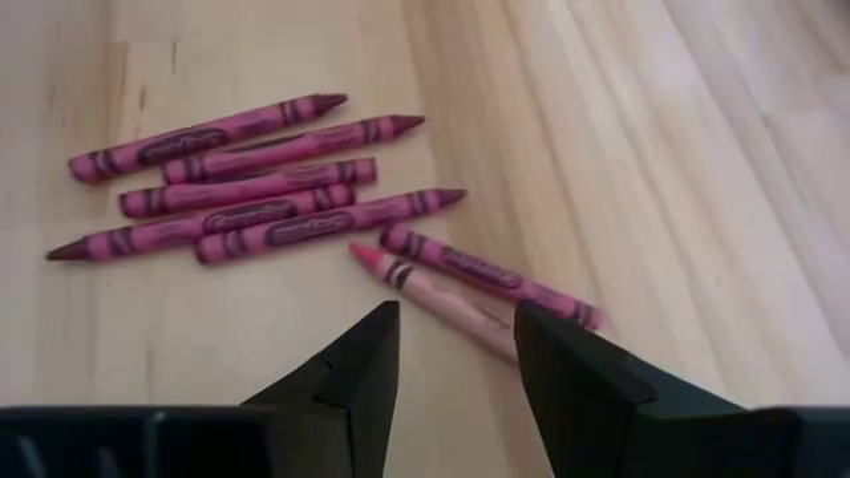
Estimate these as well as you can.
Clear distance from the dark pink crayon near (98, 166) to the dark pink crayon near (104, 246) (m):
0.019 meters
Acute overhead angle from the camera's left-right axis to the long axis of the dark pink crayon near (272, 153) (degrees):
21 deg
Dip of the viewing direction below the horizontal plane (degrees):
66 deg
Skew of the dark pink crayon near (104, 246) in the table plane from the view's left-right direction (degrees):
19 deg
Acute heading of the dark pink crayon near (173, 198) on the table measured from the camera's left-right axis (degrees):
16 deg
